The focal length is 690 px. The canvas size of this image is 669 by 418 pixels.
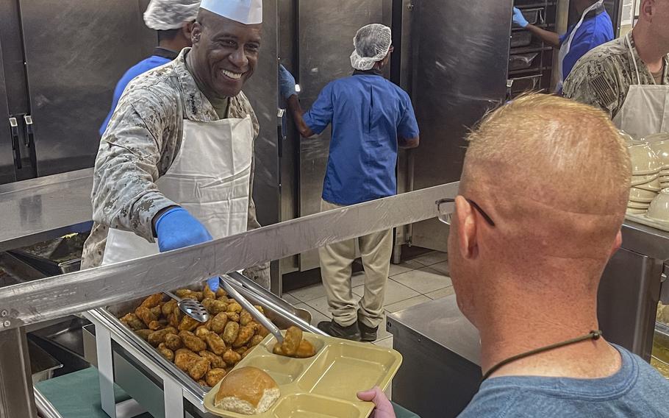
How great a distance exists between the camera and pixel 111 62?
12.0 feet

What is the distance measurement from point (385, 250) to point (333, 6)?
1.49 m

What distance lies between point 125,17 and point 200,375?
2712 mm

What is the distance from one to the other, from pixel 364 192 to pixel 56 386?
2324mm

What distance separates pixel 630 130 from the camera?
304cm

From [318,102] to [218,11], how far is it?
63.5 inches

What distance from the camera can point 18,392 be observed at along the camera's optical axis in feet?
3.29

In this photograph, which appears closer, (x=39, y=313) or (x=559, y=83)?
(x=39, y=313)

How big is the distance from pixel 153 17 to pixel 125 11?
49.4 inches

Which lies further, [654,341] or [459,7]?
[459,7]

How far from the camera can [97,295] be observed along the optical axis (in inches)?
40.8

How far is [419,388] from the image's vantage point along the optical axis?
1.89 meters

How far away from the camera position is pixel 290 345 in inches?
60.4

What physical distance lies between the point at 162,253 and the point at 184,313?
62 cm

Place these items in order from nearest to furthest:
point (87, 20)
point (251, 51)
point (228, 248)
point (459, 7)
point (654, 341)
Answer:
point (228, 248), point (654, 341), point (251, 51), point (87, 20), point (459, 7)

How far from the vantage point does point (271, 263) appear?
13.1ft

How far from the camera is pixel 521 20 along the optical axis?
4344mm

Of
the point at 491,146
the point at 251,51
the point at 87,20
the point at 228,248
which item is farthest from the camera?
the point at 87,20

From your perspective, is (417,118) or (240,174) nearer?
(240,174)

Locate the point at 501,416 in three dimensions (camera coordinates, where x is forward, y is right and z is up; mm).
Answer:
(842, 205, -254)

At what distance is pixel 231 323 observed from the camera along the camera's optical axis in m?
1.68

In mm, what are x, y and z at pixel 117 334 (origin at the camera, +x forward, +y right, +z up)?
(1566, -492, -285)

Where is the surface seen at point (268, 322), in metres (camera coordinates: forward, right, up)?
(1.58, -0.15, -0.26)
